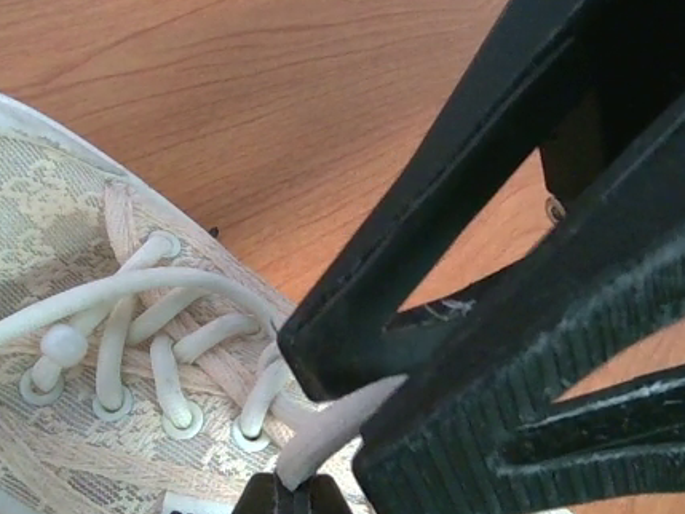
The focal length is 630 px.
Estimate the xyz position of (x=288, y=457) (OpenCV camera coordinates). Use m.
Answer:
(-0.007, 0.028, 0.084)

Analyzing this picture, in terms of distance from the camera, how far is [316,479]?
87 millimetres

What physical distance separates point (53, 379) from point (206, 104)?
151mm

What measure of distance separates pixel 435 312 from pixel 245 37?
0.702 feet

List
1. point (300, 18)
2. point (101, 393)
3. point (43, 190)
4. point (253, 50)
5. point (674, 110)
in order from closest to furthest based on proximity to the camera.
point (674, 110), point (101, 393), point (43, 190), point (253, 50), point (300, 18)

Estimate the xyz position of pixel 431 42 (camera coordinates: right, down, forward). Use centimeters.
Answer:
(4.8, -11.5, 34.7)

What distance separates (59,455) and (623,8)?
128 mm

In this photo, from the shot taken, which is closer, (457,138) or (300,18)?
(457,138)

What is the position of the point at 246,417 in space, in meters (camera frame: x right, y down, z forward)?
(-0.021, 0.035, 0.134)

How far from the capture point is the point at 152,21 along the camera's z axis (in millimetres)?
258

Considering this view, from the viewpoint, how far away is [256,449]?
0.134 meters

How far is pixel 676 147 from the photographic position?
6.6cm

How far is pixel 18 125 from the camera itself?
15.4 centimetres

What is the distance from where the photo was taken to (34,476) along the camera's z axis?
122 mm

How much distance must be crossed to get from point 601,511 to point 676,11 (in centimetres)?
22.1

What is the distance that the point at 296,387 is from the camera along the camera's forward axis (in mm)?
139

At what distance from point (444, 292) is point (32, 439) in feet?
0.598

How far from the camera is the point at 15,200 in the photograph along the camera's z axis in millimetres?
151

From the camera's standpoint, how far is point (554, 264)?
67 millimetres

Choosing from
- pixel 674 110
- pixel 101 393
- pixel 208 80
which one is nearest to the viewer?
pixel 674 110

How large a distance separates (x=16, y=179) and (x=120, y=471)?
0.078 m

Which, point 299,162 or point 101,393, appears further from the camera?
point 299,162

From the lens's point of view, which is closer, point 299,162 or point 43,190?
point 43,190
